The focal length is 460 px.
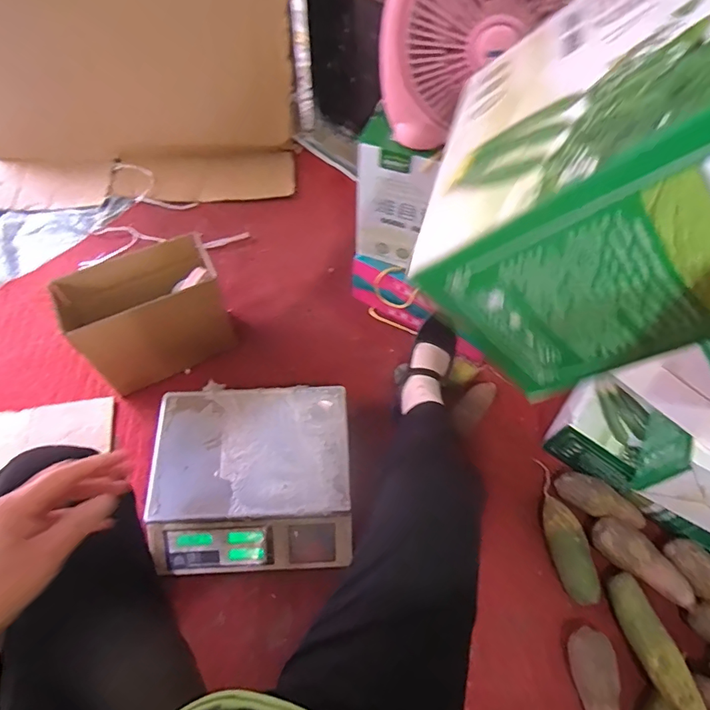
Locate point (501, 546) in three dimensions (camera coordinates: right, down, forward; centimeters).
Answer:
(25.9, 33.9, 82.1)

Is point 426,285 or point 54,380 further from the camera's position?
point 54,380

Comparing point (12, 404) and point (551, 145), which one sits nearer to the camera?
point (551, 145)

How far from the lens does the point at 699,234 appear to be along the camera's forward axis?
0.679 feet

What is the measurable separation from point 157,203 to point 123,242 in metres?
0.142

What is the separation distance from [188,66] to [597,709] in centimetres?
153.8

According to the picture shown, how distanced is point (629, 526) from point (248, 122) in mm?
1299

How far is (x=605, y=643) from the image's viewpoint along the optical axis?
719 mm

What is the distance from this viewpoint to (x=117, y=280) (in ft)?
2.867

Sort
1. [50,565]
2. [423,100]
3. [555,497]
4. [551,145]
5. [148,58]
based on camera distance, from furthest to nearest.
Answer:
1. [148,58]
2. [555,497]
3. [423,100]
4. [50,565]
5. [551,145]

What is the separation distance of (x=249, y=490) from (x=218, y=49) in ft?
3.434

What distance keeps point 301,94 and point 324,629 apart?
1.434 m

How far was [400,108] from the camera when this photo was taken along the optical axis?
2.442 feet

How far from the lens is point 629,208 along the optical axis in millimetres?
214

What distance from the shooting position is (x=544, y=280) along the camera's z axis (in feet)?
0.833

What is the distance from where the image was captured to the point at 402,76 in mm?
704

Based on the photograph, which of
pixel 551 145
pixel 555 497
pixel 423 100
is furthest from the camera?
pixel 555 497

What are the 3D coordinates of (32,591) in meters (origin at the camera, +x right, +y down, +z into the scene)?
(-0.224, 0.164, 0.322)

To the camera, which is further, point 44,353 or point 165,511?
point 44,353

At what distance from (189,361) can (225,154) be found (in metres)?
0.674

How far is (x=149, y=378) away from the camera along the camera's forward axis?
3.188 feet

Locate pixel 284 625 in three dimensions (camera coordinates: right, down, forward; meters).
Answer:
(-0.117, 0.452, 0.775)

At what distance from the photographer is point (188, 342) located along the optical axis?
965 millimetres
